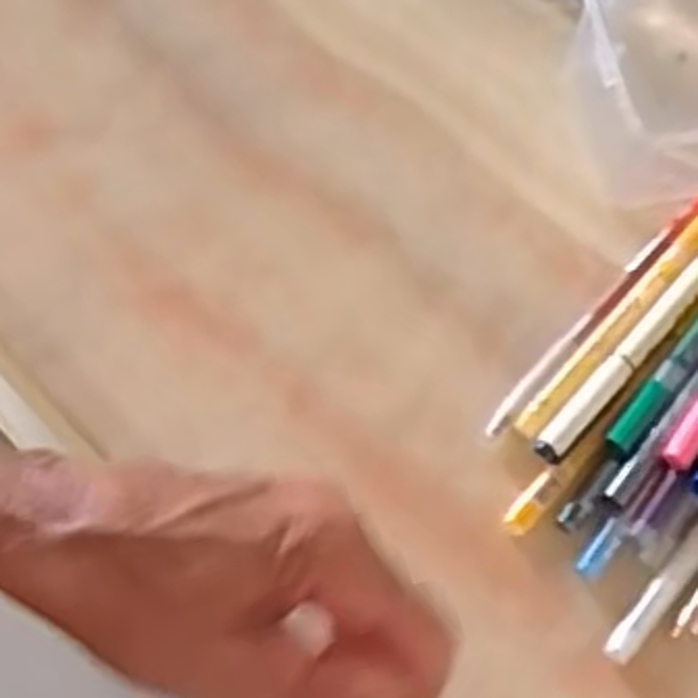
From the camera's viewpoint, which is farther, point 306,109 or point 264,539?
point 306,109

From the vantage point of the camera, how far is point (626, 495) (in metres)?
0.48

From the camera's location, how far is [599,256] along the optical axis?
1.736 feet

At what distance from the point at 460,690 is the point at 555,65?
0.28 m

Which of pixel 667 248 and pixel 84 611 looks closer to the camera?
pixel 84 611

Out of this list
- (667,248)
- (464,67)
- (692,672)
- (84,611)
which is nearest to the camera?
(84,611)

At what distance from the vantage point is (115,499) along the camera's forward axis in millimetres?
309

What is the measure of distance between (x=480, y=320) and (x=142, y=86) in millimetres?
178

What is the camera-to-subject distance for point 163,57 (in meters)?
0.55

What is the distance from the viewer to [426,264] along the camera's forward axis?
51.9 cm

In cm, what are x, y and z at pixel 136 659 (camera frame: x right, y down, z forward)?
(-5.2, 7.6, 30.1)

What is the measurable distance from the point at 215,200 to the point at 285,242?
36 millimetres

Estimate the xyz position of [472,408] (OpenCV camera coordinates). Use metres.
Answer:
(0.048, 0.023, 0.499)

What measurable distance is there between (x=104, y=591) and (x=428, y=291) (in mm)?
248

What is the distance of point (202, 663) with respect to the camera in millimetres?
300

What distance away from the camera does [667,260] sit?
1.677 ft

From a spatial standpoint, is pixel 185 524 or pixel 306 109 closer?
pixel 185 524

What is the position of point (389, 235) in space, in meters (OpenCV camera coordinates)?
(0.016, -0.047, 0.524)

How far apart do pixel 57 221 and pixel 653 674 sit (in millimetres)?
298

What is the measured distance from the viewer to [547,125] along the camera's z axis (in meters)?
0.56

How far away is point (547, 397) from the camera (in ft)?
1.61

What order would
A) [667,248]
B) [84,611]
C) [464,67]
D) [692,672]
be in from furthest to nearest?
[464,67] > [667,248] > [692,672] > [84,611]

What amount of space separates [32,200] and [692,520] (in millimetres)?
297
